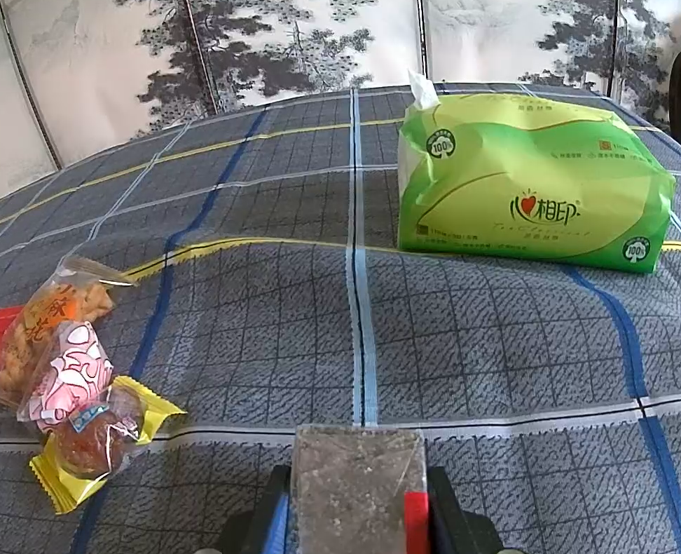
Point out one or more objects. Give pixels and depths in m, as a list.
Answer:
- tablecloth [541,370]: 0.141 m
- dark bar [362,531]: 0.089 m

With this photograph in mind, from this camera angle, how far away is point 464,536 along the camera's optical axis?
0.240 ft

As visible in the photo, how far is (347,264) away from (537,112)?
0.394ft

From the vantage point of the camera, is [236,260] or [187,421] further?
[236,260]

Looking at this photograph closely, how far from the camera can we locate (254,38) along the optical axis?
849 millimetres

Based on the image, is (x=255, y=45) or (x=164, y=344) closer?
(x=164, y=344)

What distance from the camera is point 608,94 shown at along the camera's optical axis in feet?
3.03

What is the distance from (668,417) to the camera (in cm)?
11.8

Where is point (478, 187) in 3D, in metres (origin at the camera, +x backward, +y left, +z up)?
(-0.181, -0.060, 0.041)

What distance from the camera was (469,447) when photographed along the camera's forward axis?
126 millimetres

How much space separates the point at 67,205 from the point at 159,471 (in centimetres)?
37.0

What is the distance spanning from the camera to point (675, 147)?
0.33m

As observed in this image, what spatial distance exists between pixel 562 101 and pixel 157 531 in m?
0.54

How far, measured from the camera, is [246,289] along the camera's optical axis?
0.652ft

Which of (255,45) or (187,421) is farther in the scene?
(255,45)

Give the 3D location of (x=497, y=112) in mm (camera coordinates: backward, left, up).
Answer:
(-189, -73, 82)

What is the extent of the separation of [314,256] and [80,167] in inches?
18.97

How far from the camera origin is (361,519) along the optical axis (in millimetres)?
91
